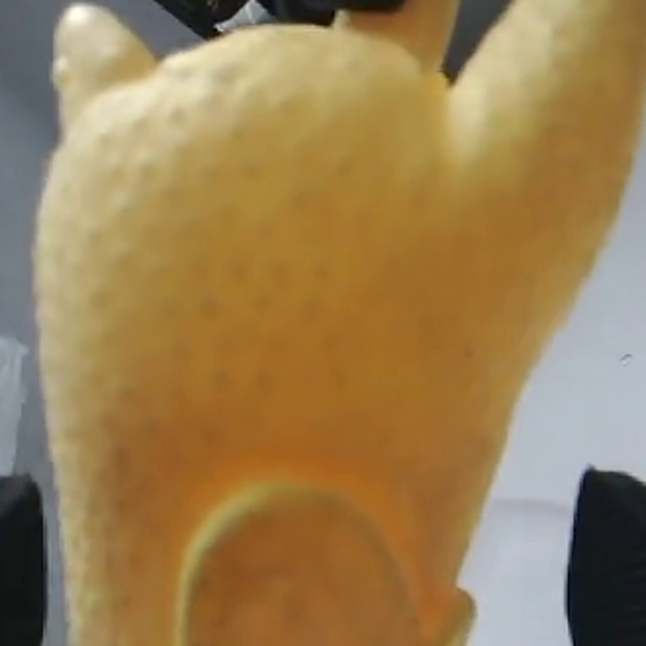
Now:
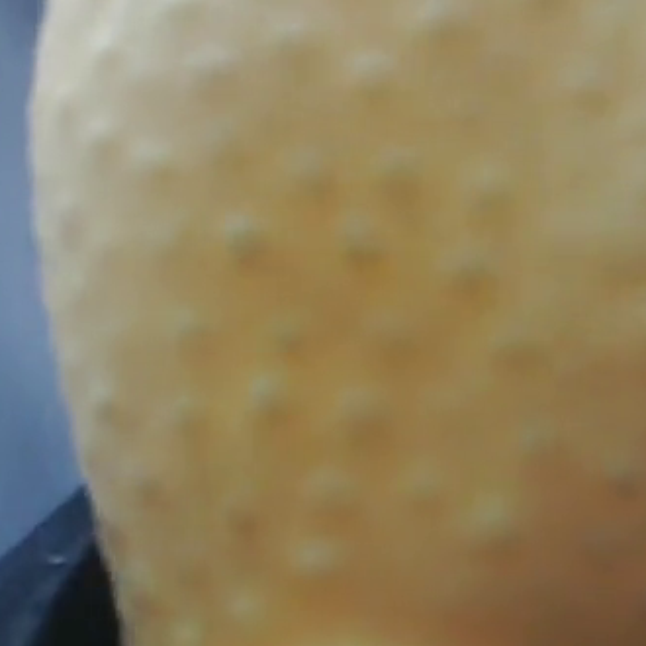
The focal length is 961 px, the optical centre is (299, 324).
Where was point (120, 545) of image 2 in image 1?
moved
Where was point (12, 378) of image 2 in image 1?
hidden
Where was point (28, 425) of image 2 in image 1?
hidden
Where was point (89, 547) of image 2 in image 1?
on the gripper
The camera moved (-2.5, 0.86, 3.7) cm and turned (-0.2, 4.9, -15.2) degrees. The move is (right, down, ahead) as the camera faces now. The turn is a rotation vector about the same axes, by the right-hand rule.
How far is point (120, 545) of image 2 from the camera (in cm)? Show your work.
In image 1: it moved, so can't triangulate
Depth by eye ≈ 7.9 cm
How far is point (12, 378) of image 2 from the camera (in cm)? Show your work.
In image 1: hidden, so can't triangulate
Depth by eye ≈ 80.0 cm
